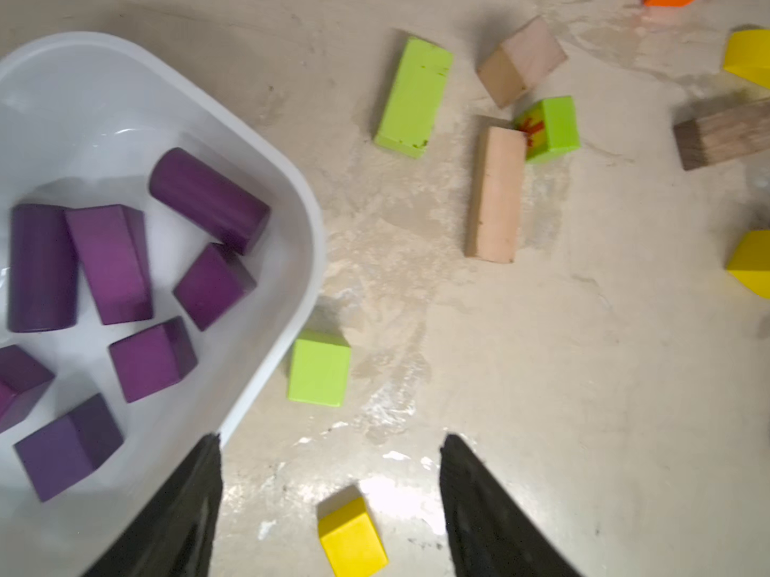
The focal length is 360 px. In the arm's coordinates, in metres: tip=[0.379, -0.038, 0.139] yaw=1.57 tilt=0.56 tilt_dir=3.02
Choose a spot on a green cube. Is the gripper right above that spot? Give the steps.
Green cube: pixel (317, 369)
Going straight down, the gripper lands at: (319, 368)
Error right in the picture ≈ -0.001 m
Error up in the picture ≈ -0.001 m
Picture right, in the arm's axes = (cos(yaw), sin(yaw)) = (cos(1.57), sin(1.57)) = (0.001, 1.000)
Picture up, in the arm's axes = (-sin(yaw), cos(yaw)) = (-1.000, 0.001)
Move = error right · picture right + error up · picture up = -0.001 · (0.001, 1.000) + (-0.001) · (-1.000, 0.001) = (0.001, -0.001) m
New position = tip + move = (0.379, -0.038) + (0.001, -0.001) = (0.380, -0.039) m
Distance to move = √(0.001² + (-0.001)²) = 0.001 m
Lined up (within 0.02 m)? 0.001 < 0.02, so yes
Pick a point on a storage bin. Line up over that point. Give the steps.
Storage bin: pixel (57, 47)
Going straight down, the gripper lands at: (319, 368)
Error right in the picture ≈ -0.108 m
Error up in the picture ≈ 0.132 m
Picture right, in the arm's axes = (cos(yaw), sin(yaw)) = (cos(1.57), sin(1.57)) = (0.001, 1.000)
Picture up, in the arm's axes = (-sin(yaw), cos(yaw)) = (-1.000, 0.001)
Move = error right · picture right + error up · picture up = -0.108 · (0.001, 1.000) + 0.132 · (-1.000, 0.001) = (-0.132, -0.108) m
New position = tip + move = (0.379, -0.038) + (-0.132, -0.108) = (0.247, -0.146) m
Distance to move = √((-0.132)² + (-0.108)²) = 0.171 m
Lined up already (within 0.02 m)? 0.171 ≥ 0.02, so no
